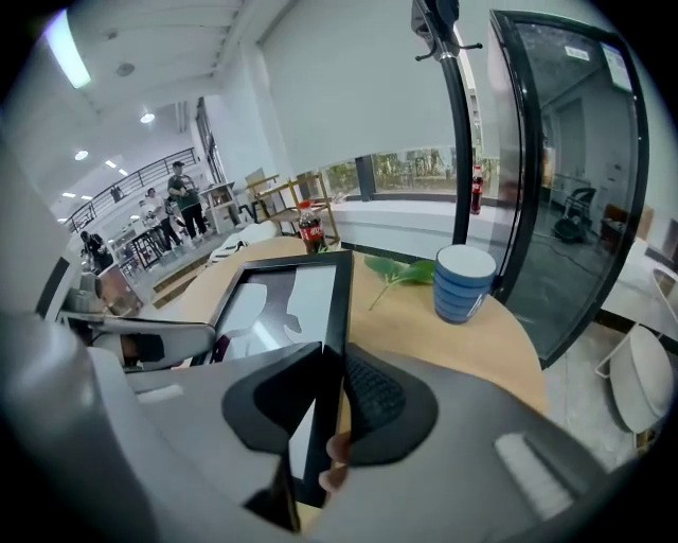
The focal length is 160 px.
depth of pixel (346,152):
1.06 meters
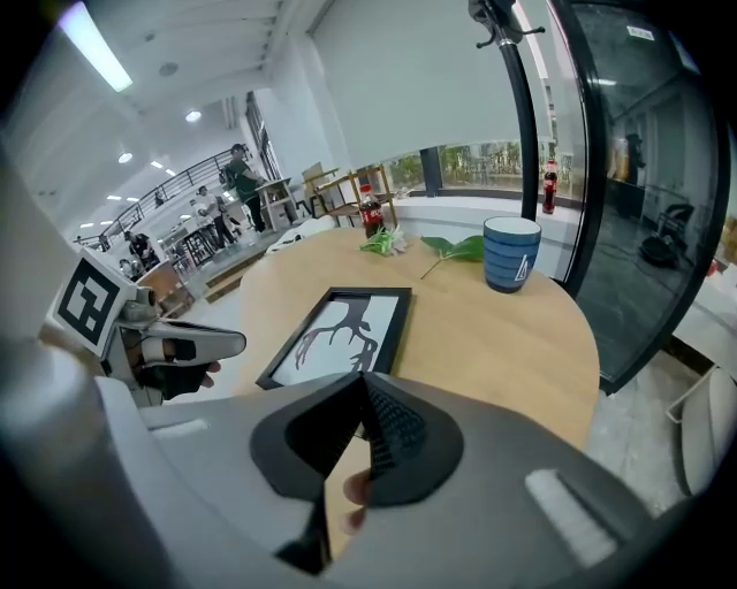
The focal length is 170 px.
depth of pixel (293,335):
0.23 meters
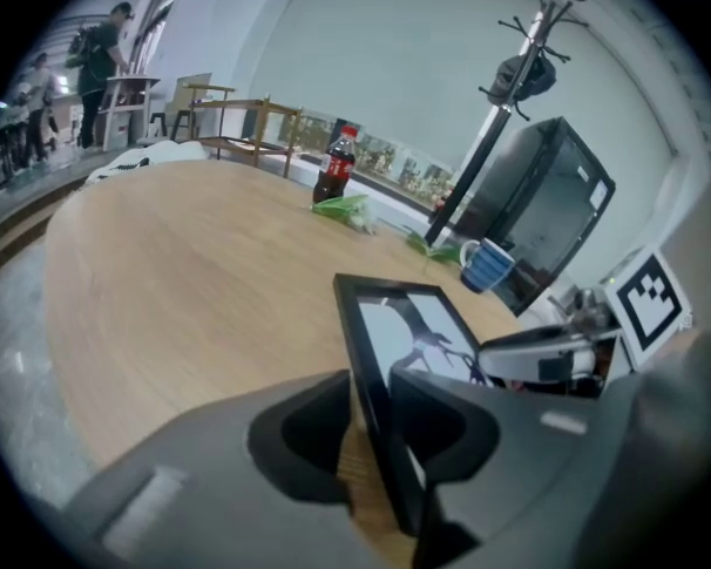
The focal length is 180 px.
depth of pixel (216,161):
0.36 meters
